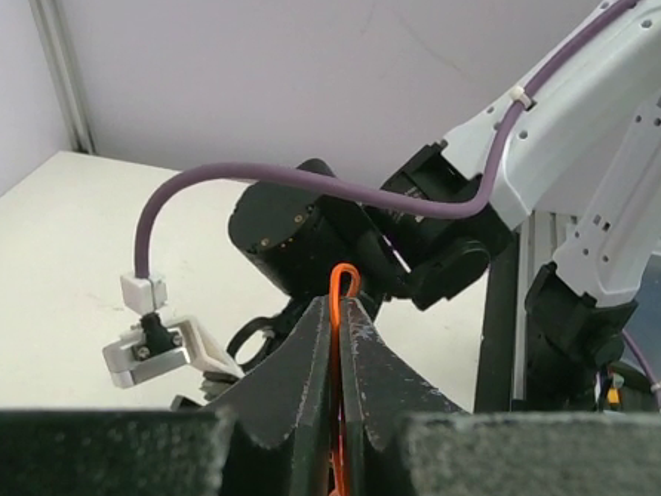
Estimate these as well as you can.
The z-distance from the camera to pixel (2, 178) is 847 mm.
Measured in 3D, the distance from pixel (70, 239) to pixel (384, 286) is 572 mm.
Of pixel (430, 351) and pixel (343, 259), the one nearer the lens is pixel (343, 259).
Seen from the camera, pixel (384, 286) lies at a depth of 356 mm.
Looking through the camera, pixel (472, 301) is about 705 mm away.
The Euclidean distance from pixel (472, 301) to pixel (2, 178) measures 685 mm.
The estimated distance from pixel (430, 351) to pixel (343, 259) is 339 mm.
